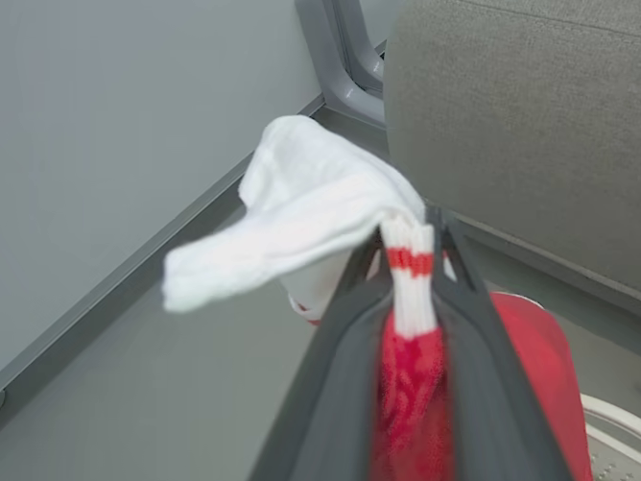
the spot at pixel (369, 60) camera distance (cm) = 71.7
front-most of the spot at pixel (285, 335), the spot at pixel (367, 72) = spot at pixel (285, 335)
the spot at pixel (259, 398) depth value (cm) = 53.5
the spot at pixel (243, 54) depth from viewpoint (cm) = 57.7
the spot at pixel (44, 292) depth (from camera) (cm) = 53.5
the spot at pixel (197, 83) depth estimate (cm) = 55.0
